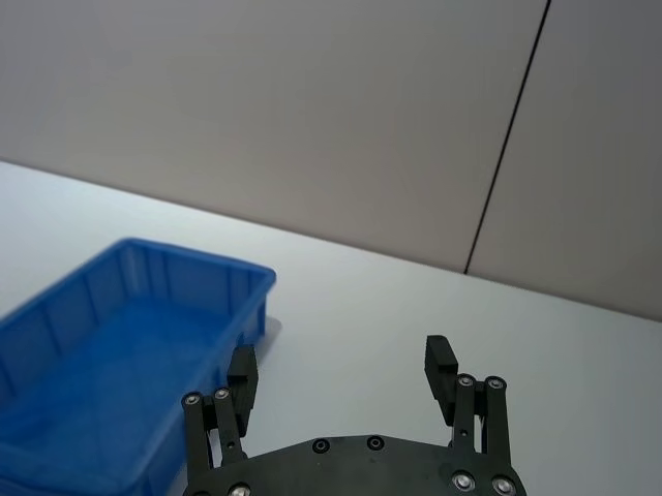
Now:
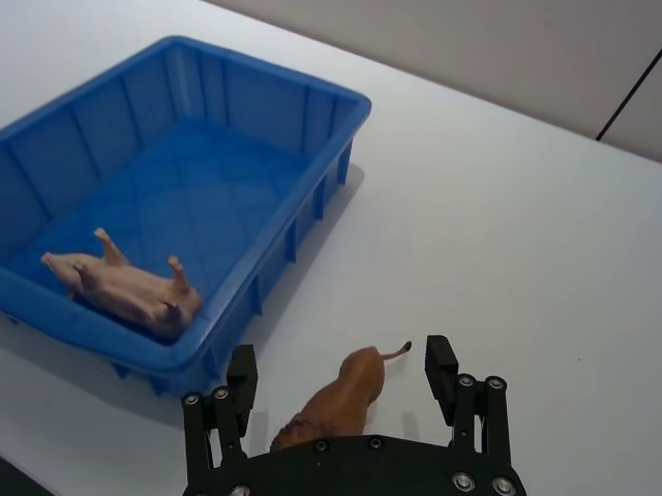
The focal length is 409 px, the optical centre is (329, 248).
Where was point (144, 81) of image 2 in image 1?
[101, 274]
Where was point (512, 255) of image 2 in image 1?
[400, 375]
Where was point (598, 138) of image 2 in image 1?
[465, 272]
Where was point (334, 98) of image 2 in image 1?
[248, 272]
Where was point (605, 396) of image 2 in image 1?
hidden
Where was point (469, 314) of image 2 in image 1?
[366, 428]
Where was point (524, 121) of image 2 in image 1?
[409, 265]
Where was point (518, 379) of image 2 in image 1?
hidden
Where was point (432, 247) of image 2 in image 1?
[336, 377]
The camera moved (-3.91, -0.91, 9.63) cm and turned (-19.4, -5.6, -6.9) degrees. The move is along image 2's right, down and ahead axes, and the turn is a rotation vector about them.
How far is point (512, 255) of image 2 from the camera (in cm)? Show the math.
In image 1: (400, 375)
Lens distortion: small
Without the rotation = (400, 375) rotated by (19.4, 5.6, 6.9) degrees = (431, 244)
Parallax in x = 431 − 512 = -81 px
Pixels from centre = 431 − 329 = 102 px
Depth = (focal length × move right − pixels from centre × move ahead) ÷ parallax = (409 × (-3.91) − 102 × 9.63) ÷ (-81) = (-1599.19 − 982.26) ÷ (-81) = -2581.45 ÷ (-81) = 31.9 cm
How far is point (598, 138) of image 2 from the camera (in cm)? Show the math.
In image 1: (465, 272)
Lens distortion: small
Without the rotation = (465, 272) rotated by (19.4, 5.6, 6.9) degrees = (521, 149)
Parallax in x = 521 − 598 = -77 px
Pixels from centre = 521 − 329 = 192 px
Depth = (focal length × move right − pixels from centre × move ahead) ÷ parallax = (409 × (-3.91) − 192 × 9.63) ÷ (-77) = (-1599.19 − 1848.96) ÷ (-77) = -3448.15 ÷ (-77) = 44.8 cm
